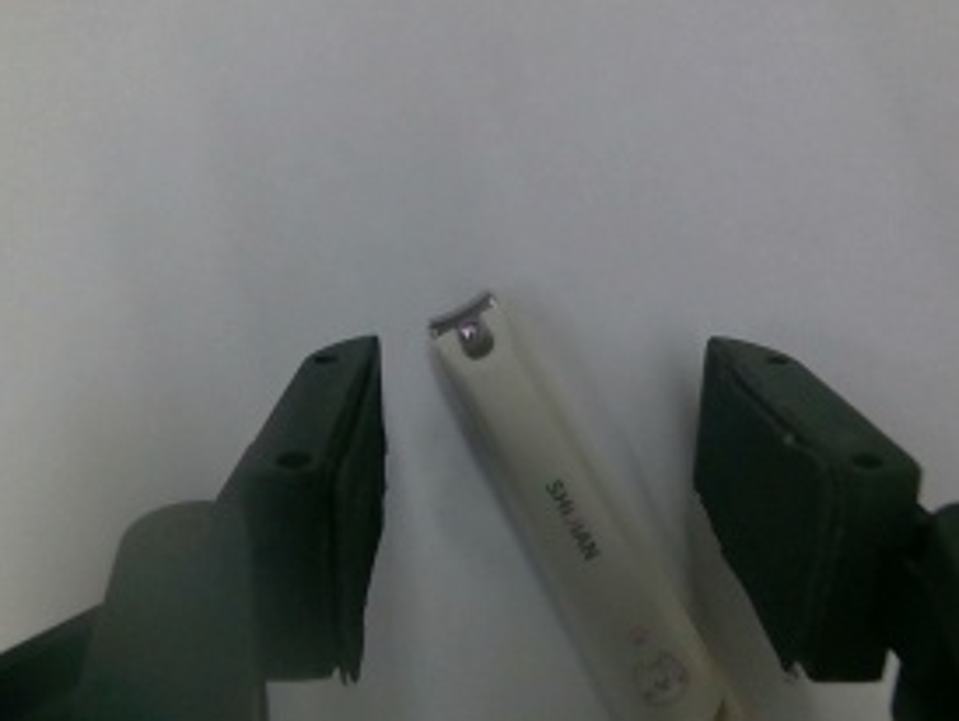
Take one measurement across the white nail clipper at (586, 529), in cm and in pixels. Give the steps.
Real size ≈ 1.5 cm
Endpoints: (533, 559), (619, 512)
Size in the image = √((619 − 533)² + (559 − 512)²) = 98 px
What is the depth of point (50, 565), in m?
0.128
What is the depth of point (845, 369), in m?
0.115
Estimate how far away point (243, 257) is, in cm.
12.9
